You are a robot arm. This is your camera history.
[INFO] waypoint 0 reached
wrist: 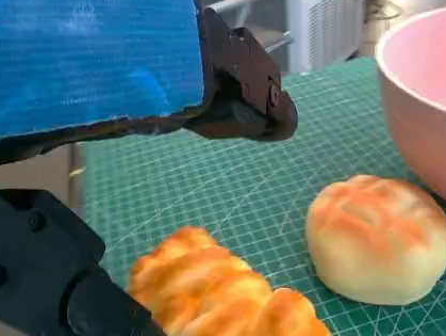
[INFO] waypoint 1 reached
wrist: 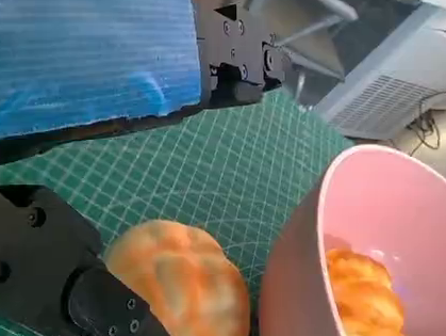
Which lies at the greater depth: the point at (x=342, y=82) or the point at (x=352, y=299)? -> point at (x=342, y=82)
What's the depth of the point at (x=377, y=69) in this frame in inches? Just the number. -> 55.9
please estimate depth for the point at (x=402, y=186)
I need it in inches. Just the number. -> 10.2
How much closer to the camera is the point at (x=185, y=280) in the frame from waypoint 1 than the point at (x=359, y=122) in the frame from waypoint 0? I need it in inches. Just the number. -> 8.3
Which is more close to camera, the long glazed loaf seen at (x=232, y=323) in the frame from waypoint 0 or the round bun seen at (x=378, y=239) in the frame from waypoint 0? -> long glazed loaf
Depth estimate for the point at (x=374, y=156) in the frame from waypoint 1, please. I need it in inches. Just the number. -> 9.2
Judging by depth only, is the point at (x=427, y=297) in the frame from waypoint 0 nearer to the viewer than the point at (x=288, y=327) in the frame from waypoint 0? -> no
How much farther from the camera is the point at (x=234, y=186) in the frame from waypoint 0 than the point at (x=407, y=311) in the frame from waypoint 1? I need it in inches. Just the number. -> 1.8
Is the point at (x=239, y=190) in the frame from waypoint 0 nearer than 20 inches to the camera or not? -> yes
